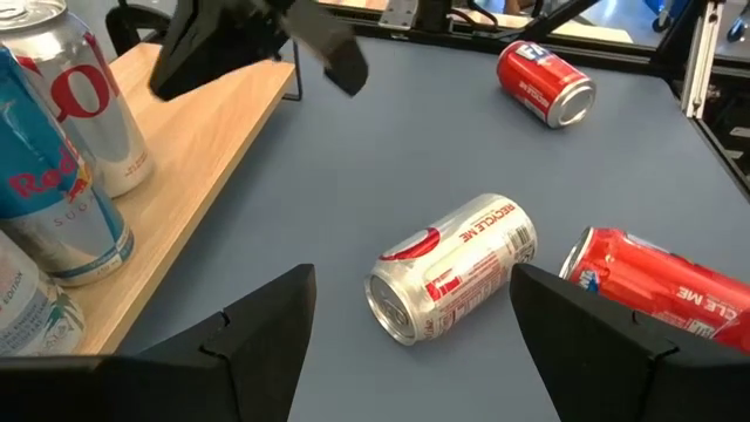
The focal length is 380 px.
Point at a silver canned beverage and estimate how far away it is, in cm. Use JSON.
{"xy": [441, 271], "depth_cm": 23.3}
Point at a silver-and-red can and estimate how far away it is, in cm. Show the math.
Position in the image: (551, 87)
Edges: (505, 49), (585, 115)
Apparent size = √((585 − 505)² + (115 − 49)²) = 104 px
True size ≈ 12.9 cm
Distance = focal length × true size ÷ apparent size = 380 × 12.9 ÷ 104 = 47.1 cm
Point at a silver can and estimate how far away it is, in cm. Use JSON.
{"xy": [40, 314], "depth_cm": 17.4}
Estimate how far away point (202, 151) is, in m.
0.317
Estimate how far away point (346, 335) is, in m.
0.263
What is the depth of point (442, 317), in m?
0.230
